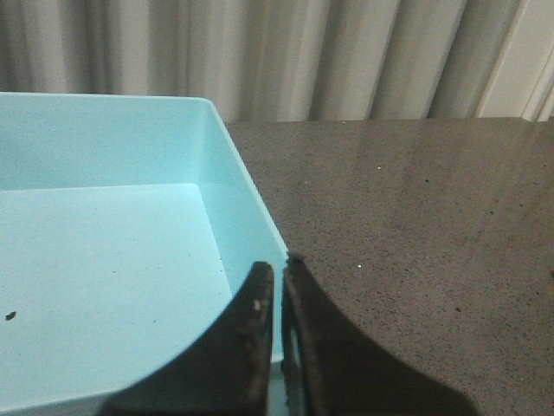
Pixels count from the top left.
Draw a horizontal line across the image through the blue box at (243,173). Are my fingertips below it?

yes

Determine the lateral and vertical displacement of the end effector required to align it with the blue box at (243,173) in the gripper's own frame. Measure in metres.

left: 0.022, down: 0.026

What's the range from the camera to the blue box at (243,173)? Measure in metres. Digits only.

0.311

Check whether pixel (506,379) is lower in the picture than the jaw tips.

yes

